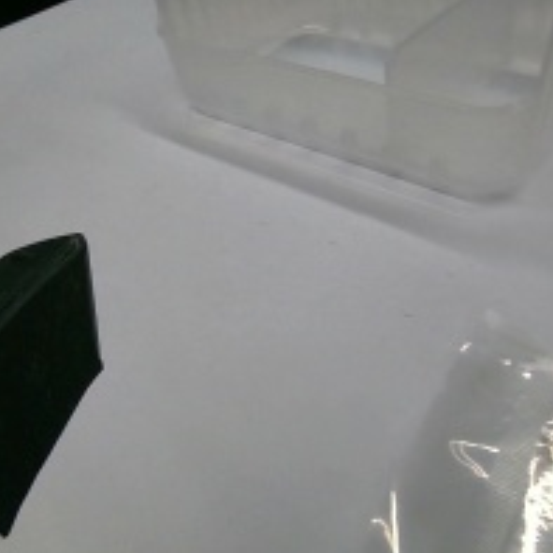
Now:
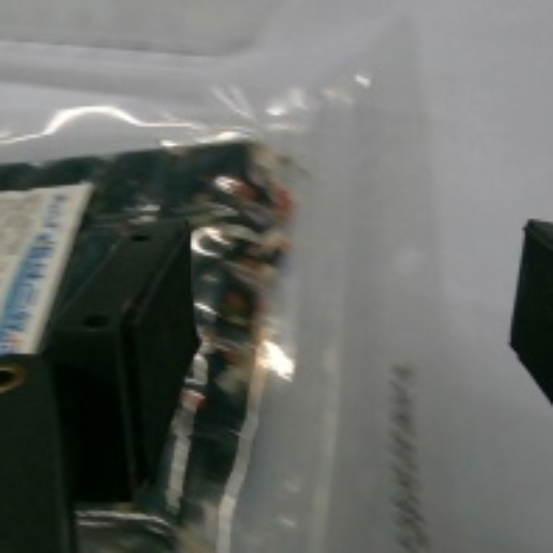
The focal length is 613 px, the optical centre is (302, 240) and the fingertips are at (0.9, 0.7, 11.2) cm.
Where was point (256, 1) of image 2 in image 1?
[526, 161]
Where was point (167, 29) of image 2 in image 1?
[429, 166]
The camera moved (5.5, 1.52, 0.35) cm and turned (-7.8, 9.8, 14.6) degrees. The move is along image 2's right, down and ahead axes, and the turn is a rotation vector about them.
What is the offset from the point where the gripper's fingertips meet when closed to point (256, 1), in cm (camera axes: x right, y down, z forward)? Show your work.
Match in image 1: (526, 161)
Lens distortion: small
Without the rotation = (526, 161) rotated by (7.8, -9.8, -14.6) degrees = (382, 39)
Shift in x = 382 - 256 = 126 px
Pixels from centre = 382 - 302 = 80 px
Depth = (focal length · move right - pixels from centre · move ahead) / shift = (613 · 5.5 - 80 · 0.35) / 126 = (3371.5 - 28) / 126 = 3343.5 / 126 = 26.5 cm
Right of the camera = (x - centre x) · depth / focal length = (256 - 302) · 26.5 / 613 = -2.0 cm
Down from the camera = (y - centre y) · depth / focal length = (1 - 240) · 26.5 / 613 = -10.3 cm
From the fingertips = (right, down, depth) - fingertips = (-2.0, -10.3, 26.5) - (0.9, 0.7, 11.2) = (-2.9, -11.0, 15.3) cm
Between the fingers? no
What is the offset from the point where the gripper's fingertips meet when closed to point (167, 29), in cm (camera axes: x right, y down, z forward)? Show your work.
Match in image 1: (429, 166)
Lens distortion: small
Without the rotation = (429, 166) rotated by (7.8, -9.8, -14.6) degrees = (292, 65)
Shift in x = 292 - 167 = 125 px
Pixels from centre = 292 - 302 = -10 px
Depth = (focal length · move right - pixels from centre · move ahead) / shift = (613 · 5.5 - (-10) · 0.35) / 125 = (3371.5 - (-3.5)) / 125 = 3375 / 125 = 27.0 cm
Right of the camera = (x - centre x) · depth / focal length = (167 - 302) · 27.0 / 613 = -5.9 cm
Down from the camera = (y - centre y) · depth / focal length = (29 - 240) · 27.0 / 613 = -9.3 cm
From the fingertips = (right, down, depth) - fingertips = (-5.9, -9.3, 27.0) - (0.9, 0.7, 11.2) = (-6.8, -10.0, 15.8) cm
Between the fingers? no
